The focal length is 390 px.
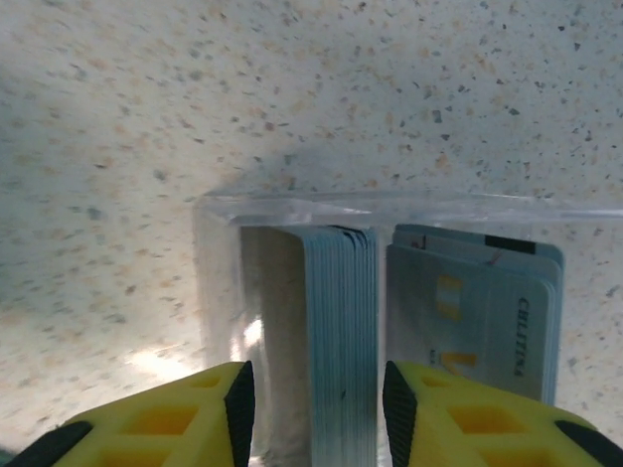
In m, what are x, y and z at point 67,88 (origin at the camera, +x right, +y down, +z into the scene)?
(-0.080, -0.047, 0.127)

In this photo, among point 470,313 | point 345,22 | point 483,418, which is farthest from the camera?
point 345,22

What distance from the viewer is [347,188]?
138 millimetres

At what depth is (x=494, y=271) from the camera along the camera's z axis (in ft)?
0.286

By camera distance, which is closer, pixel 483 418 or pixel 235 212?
pixel 483 418

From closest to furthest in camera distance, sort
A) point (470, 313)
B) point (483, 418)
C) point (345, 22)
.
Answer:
point (483, 418)
point (470, 313)
point (345, 22)

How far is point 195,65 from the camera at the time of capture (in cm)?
12.9

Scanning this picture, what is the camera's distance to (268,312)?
0.467ft

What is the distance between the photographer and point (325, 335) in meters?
0.086

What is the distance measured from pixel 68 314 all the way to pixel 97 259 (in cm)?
2.3

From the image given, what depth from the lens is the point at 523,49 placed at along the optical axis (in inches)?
5.33

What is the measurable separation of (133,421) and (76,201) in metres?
0.094

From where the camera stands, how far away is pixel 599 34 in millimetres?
136

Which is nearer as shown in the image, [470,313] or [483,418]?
[483,418]

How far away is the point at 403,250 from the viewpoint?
118 millimetres

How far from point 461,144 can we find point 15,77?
0.151m

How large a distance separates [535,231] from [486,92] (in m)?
0.055

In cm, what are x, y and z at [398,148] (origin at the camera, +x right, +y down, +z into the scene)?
(3.1, -3.0, 13.7)

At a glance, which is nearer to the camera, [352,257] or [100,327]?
[352,257]

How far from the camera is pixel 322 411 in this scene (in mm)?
89

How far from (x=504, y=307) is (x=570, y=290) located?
0.088 m

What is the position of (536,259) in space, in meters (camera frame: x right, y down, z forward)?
(0.047, 0.005, 0.080)

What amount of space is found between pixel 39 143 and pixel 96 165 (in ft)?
0.064
